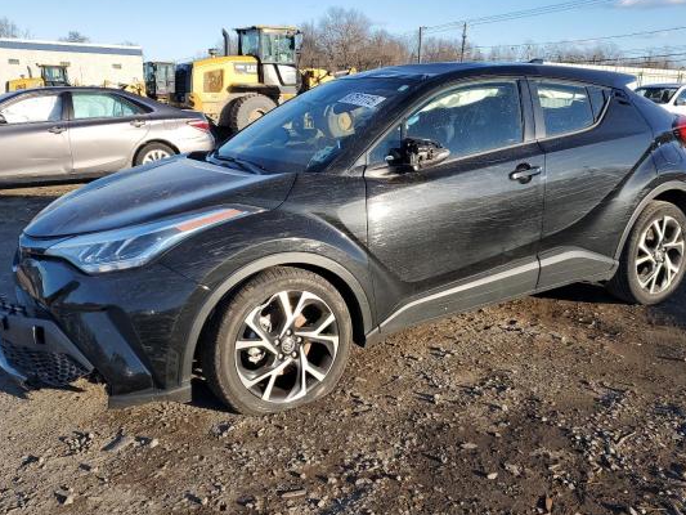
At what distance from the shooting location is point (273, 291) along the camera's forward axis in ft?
9.83

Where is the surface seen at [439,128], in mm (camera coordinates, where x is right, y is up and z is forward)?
(559, 748, 3617)

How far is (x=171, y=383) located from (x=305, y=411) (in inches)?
28.2

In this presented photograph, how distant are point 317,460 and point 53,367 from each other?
129 cm

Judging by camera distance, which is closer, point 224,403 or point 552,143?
point 224,403

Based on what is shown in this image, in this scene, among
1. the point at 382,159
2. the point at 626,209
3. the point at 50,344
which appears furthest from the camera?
the point at 626,209

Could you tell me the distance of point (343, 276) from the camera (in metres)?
3.17

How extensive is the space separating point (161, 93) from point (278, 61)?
6.33 metres

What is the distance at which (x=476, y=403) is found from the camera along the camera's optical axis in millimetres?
3251

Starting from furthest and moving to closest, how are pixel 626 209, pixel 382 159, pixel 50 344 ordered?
pixel 626 209 > pixel 382 159 > pixel 50 344

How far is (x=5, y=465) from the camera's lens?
278cm

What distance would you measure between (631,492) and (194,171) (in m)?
2.74

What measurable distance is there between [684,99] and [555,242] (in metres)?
17.3

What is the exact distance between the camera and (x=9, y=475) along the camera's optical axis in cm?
270

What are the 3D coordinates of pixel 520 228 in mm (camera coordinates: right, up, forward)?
(1066, 173, 3734)

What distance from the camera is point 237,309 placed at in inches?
115

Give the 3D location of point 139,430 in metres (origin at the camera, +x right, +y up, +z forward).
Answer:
(-1.00, -0.85, 3.04)

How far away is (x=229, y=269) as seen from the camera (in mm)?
2883

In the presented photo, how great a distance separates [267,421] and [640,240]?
2898 millimetres

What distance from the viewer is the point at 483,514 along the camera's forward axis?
240 cm

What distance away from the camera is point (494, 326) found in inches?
169

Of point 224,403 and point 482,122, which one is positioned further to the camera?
point 482,122
